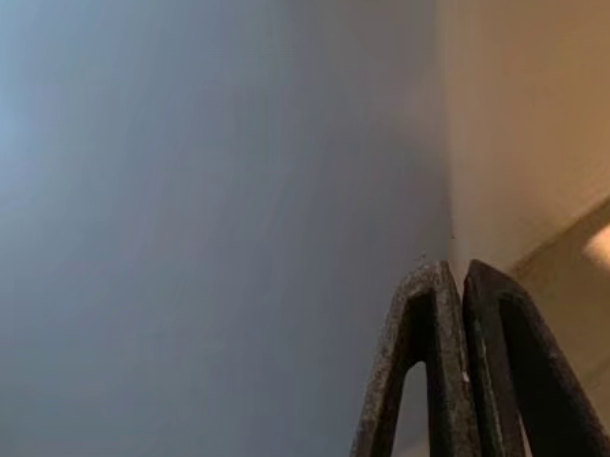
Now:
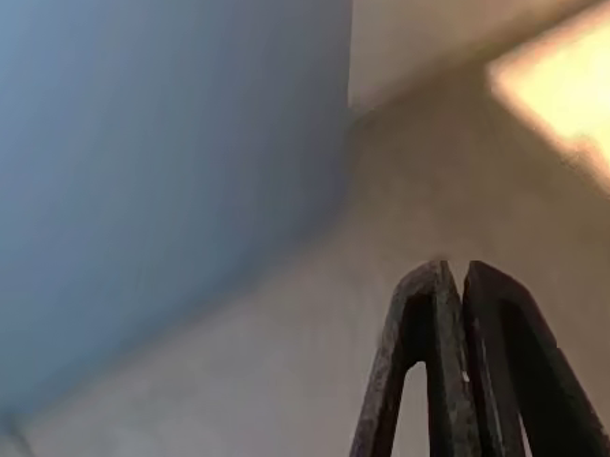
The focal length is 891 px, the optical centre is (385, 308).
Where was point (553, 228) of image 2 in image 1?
out of view
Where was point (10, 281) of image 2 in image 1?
out of view
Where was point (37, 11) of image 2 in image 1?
[189, 293]
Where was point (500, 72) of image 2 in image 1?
[604, 236]
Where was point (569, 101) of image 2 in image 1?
out of view
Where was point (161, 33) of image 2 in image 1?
[292, 285]
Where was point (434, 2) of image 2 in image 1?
[531, 192]
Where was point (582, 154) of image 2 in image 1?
out of view
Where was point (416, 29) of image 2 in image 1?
[517, 218]
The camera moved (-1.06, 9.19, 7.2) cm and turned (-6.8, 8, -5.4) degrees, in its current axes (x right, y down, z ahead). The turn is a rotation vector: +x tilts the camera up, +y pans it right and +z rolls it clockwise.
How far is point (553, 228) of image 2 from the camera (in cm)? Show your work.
Same point in image 1: out of view, so can't triangulate
Estimated depth ≈ 115.8 cm
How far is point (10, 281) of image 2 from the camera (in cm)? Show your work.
Same point in image 1: out of view, so can't triangulate
Estimated depth ≈ 79.9 cm
